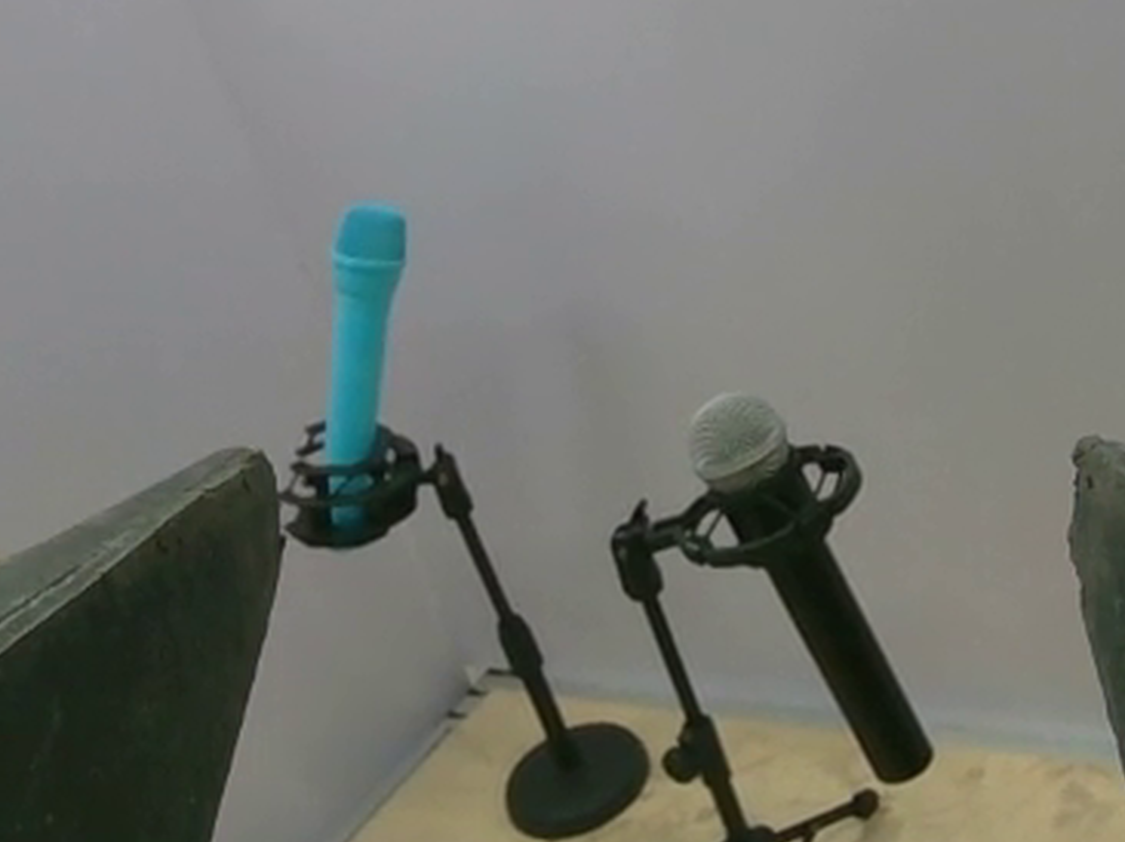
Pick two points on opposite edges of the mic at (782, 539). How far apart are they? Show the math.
Physical size ≈ 23.1 cm
Edges: (716, 398), (897, 782)
Size in the image = sqrt((897 - 716)^2 + (782 - 398)^2) = 425 px
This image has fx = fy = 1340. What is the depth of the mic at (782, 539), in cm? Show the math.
Distance from the camera = focal length * physical size / size in the image = 1340 * 23.1 / 425 = 72.8 cm
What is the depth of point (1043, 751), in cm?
87.0
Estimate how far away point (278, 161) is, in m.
1.048
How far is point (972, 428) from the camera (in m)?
0.826
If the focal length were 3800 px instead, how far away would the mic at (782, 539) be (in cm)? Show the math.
Distance from the camera = focal length * physical size / size in the image = 3800 * 23.1 / 425 = 206.5 cm
